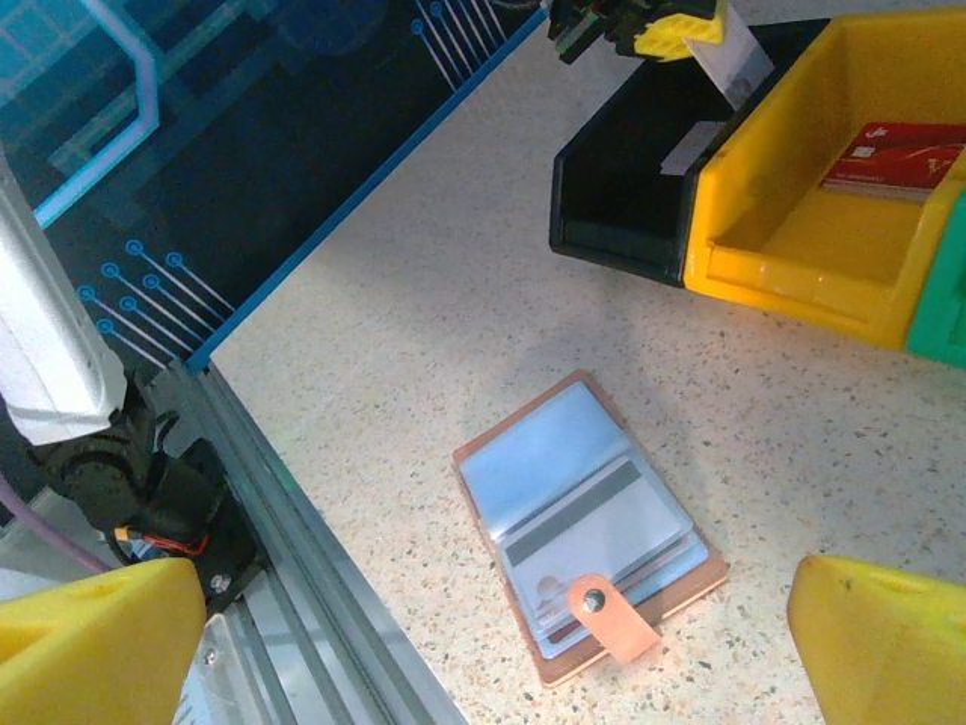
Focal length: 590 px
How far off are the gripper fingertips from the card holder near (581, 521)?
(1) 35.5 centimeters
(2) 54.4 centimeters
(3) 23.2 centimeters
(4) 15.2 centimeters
(3) 23.2 centimeters

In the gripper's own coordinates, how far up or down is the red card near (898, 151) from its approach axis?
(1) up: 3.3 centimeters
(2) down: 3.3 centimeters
(1) up: 3.3 centimeters

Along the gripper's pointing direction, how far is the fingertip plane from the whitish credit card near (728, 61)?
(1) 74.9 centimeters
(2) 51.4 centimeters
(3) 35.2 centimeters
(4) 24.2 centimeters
(3) 35.2 centimeters

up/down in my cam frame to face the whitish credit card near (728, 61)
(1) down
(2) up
(2) up

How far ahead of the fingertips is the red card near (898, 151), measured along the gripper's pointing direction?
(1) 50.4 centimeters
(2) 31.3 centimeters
(2) 31.3 centimeters

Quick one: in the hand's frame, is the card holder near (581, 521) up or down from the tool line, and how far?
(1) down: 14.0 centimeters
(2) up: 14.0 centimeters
(1) down: 14.0 centimeters

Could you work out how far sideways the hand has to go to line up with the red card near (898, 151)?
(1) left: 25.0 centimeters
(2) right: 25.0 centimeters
(2) right: 25.0 centimeters

